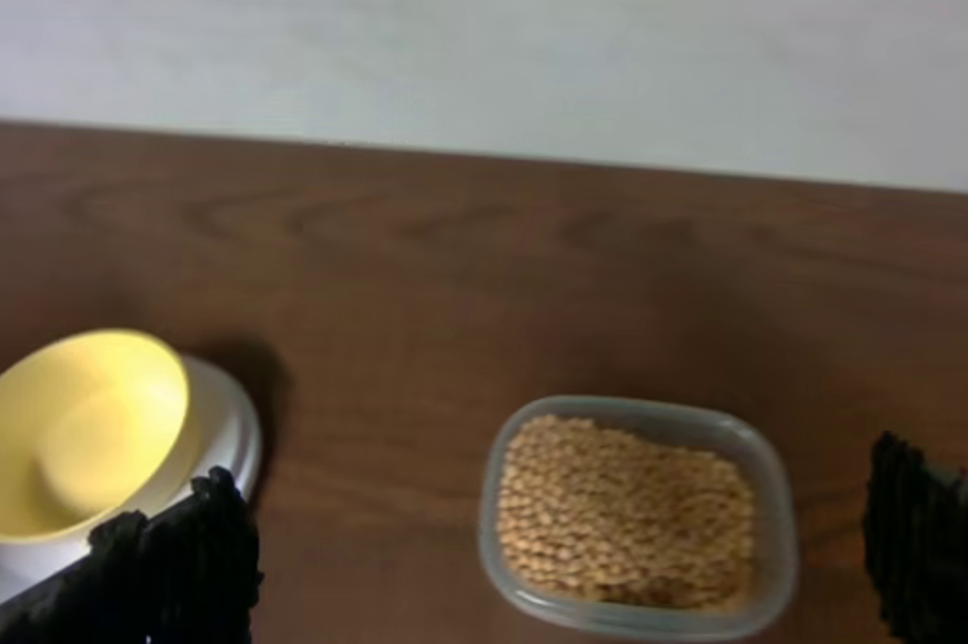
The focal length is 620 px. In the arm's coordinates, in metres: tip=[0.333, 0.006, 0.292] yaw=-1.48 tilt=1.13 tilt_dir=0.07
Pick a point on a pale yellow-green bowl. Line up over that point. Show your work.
Pale yellow-green bowl: at (75, 442)
Where the gripper would land: below the image
Offset right in the image: about -0.269 m
Offset up in the image: about 0.135 m
Image right, in the arm's axes = (cos(yaw), sin(yaw)) = (cos(-1.48), sin(-1.48)) = (0.091, -0.996)
Image up, in the arm's axes = (-sin(yaw), cos(yaw)) = (0.996, 0.091)
Move = offset right * image right + offset up * image up = -0.269 * (0.091, -0.996) + 0.135 * (0.996, 0.091) = (0.110, 0.280) m
Goal = tip + move = (0.333, 0.006) + (0.110, 0.280) = (0.443, 0.286) m
Length of the move = sqrt(0.110^2 + 0.280^2) = 0.301 m
Already lined up (within 0.02 m)? 0.301 >= 0.02, so no
